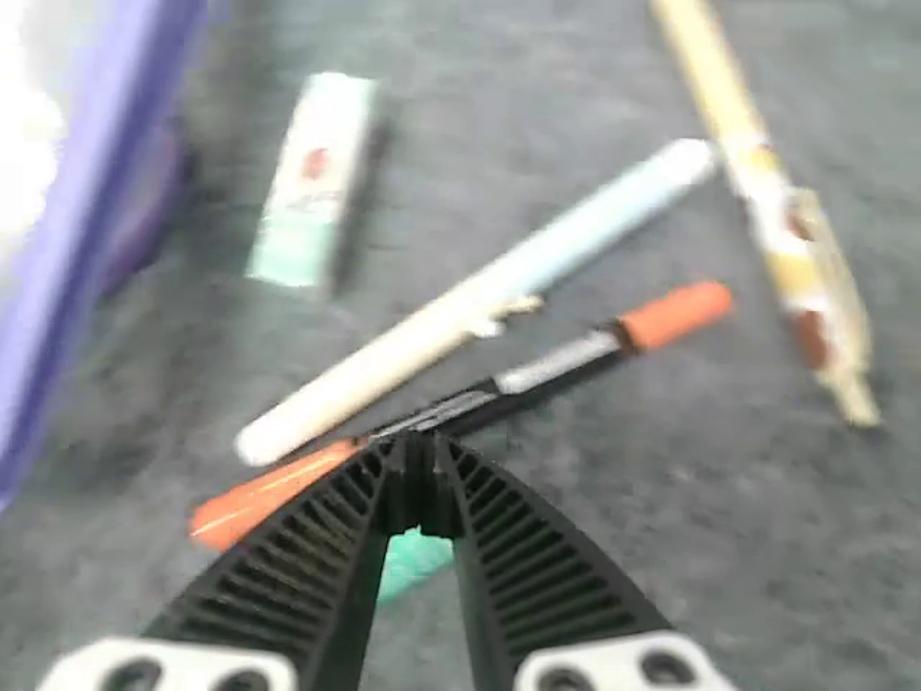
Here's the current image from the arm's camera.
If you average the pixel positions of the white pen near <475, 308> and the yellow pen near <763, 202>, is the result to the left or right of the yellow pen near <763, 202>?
left

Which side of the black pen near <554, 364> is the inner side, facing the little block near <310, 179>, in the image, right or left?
left

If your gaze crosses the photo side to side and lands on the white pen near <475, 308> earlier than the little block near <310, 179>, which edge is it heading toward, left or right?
left

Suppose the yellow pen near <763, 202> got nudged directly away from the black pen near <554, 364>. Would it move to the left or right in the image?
right

